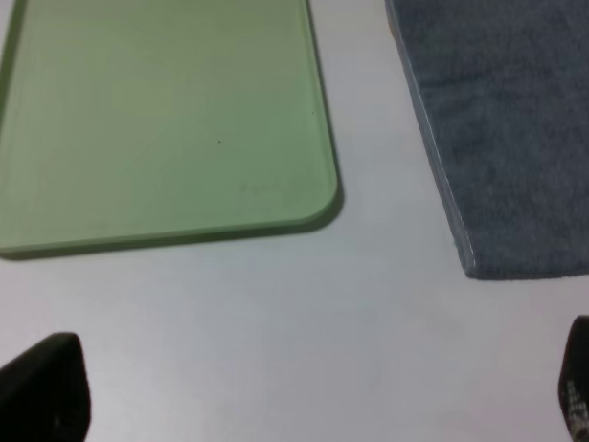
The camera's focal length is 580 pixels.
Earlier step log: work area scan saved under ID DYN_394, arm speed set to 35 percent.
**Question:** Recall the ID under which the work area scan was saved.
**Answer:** DYN_394

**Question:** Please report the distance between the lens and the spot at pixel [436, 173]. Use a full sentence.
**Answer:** Relative to the camera, the spot at pixel [436, 173] sits at a depth of 0.436 meters.

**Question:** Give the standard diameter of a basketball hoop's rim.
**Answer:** 18 inches (about 46 cm).

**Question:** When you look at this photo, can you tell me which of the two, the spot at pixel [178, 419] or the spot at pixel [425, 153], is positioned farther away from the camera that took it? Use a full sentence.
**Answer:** Given the spot at pixel [178, 419] and the spot at pixel [425, 153], the farther one from the lens is the spot at pixel [425, 153].

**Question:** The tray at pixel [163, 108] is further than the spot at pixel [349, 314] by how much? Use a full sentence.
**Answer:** The camera's distance to the tray at pixel [163, 108] is greater than its distance to the spot at pixel [349, 314] by 0.093 meters.

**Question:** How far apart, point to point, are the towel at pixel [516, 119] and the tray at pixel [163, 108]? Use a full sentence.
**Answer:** A straight line from the towel at pixel [516, 119] to the tray at pixel [163, 108] would be 0.278 meters long.

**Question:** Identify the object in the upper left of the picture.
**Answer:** It is a shallow green tray with rounded corners.

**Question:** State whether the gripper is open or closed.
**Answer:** Open.

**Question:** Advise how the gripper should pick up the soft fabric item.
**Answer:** Pinch an edge and lift gently.

